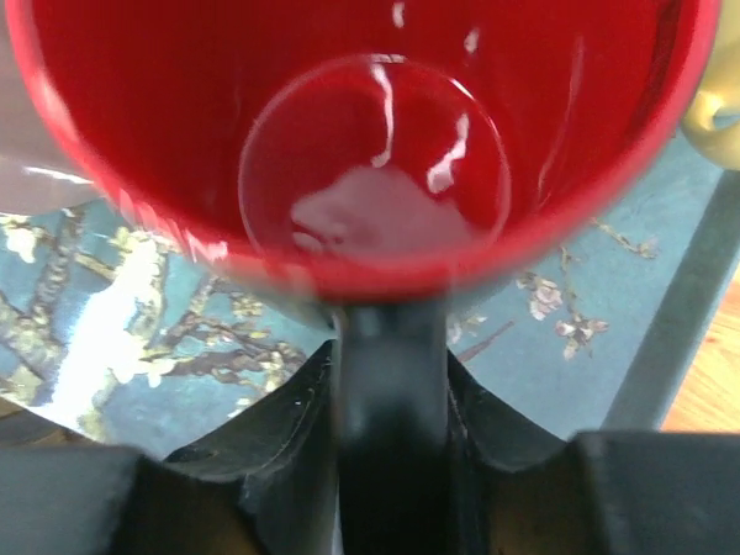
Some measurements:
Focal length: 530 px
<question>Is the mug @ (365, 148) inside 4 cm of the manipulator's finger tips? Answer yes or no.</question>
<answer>No.</answer>
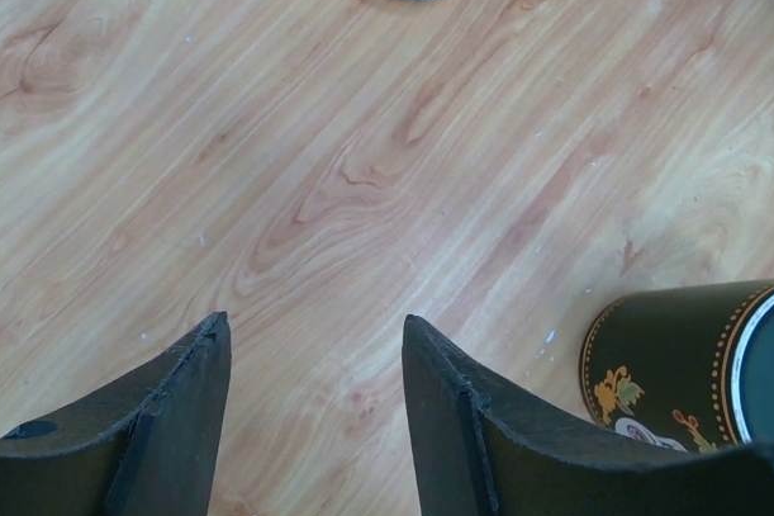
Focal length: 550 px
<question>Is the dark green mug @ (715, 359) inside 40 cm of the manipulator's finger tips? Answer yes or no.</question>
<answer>Yes.</answer>
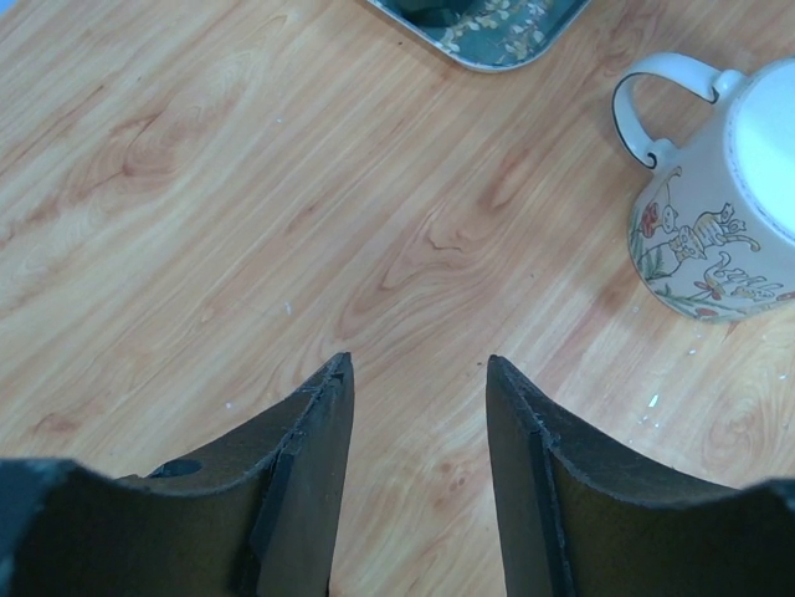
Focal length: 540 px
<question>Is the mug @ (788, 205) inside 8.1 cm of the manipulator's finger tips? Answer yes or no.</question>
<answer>No.</answer>
